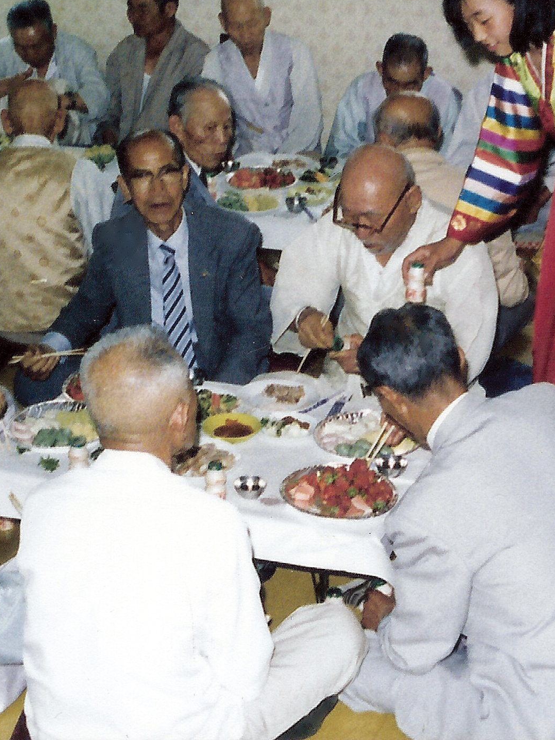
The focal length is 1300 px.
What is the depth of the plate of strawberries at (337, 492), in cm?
301.8
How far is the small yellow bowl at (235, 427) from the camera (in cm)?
342.4
